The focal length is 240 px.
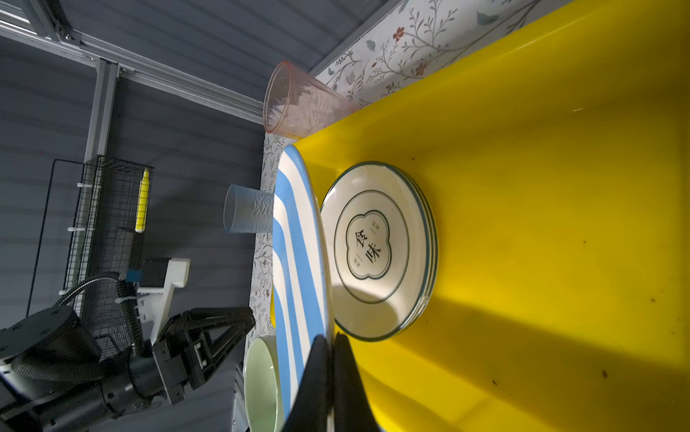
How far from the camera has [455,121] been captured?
0.201 metres

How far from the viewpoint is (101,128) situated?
53.9cm

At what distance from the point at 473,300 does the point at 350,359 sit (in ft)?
0.621

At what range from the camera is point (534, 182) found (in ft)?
0.631

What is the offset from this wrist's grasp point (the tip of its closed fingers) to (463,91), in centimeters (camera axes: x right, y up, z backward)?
(9.0, 12.7, -7.1)

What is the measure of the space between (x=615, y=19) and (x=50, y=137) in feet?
2.698

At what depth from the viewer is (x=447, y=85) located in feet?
0.532

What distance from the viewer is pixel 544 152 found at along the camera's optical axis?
0.189m

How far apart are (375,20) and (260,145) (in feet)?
1.675

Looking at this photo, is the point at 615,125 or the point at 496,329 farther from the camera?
the point at 496,329

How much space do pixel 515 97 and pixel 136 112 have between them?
2.491ft

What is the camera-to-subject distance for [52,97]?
1.664 feet

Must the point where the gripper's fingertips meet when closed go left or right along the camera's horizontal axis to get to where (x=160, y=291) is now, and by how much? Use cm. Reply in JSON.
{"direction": "left", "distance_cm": 20.1}

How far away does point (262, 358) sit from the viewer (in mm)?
483

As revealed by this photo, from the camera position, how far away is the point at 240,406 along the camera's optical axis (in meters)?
0.676

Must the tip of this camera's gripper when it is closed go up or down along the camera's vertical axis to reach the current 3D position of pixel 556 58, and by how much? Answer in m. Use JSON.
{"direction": "up", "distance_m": 0.128}

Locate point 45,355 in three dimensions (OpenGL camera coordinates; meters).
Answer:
(-0.258, -0.122, -0.216)

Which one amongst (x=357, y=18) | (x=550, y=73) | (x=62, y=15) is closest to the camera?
(x=550, y=73)

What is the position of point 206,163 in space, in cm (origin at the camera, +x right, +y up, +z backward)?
(-35.8, 12.6, -68.8)

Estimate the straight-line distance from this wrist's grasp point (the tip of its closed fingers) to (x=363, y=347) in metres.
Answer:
0.242

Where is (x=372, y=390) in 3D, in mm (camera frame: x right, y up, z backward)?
(11, -46, -66)

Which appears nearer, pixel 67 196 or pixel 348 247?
pixel 348 247

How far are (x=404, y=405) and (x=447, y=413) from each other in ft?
0.110

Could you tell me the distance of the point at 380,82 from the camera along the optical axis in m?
0.355

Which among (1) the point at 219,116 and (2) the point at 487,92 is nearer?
(2) the point at 487,92

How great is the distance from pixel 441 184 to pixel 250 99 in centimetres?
65.9

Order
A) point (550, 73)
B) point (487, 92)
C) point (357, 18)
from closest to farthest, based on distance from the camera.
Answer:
1. point (550, 73)
2. point (487, 92)
3. point (357, 18)
